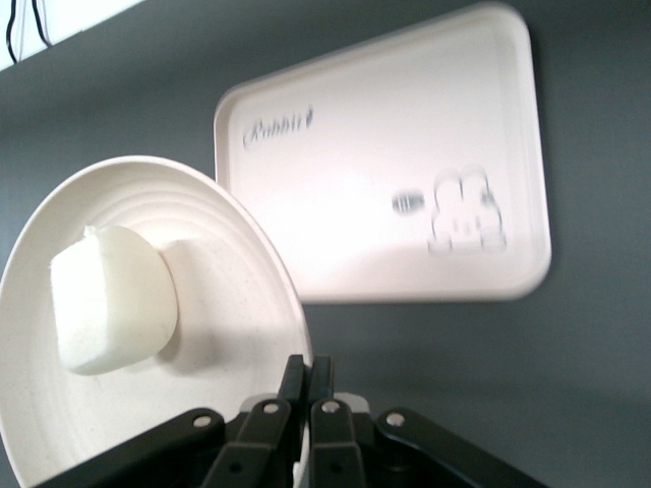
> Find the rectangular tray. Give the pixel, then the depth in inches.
(407, 153), 13 inches
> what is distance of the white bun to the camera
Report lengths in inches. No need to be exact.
6 inches
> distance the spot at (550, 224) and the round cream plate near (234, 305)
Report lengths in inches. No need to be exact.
9 inches
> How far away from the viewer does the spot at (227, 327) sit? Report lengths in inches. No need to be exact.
7 inches
